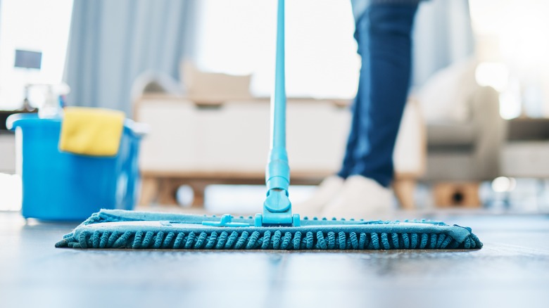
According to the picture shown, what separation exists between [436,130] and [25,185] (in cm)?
199

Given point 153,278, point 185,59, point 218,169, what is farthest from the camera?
point 185,59

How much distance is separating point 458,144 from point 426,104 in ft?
1.09

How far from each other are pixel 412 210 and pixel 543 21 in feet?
9.99

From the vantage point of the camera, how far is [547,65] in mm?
4109

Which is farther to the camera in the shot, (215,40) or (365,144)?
(215,40)

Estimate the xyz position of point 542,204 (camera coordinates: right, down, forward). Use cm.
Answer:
(181, 34, 338)

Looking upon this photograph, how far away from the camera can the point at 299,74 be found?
12.6 ft

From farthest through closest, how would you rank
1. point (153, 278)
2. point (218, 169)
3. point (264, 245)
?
point (218, 169) → point (264, 245) → point (153, 278)

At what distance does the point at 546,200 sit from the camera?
12.5 feet

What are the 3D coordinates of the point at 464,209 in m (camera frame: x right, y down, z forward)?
(0.76, 0.22, 2.01)

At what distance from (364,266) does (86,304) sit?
0.21 m

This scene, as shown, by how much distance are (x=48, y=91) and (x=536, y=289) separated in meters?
1.18

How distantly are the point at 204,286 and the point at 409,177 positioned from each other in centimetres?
208

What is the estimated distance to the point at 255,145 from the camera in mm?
2371

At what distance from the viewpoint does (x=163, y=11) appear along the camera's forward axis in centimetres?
389

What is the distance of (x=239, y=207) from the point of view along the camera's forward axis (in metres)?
2.62

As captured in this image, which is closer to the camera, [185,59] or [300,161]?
[300,161]

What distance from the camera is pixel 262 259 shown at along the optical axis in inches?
17.0

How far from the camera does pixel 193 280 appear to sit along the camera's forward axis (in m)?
0.33

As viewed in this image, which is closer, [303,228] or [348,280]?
[348,280]

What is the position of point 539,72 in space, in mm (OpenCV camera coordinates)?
(2127, -653, 4012)

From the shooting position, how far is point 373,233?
486 mm
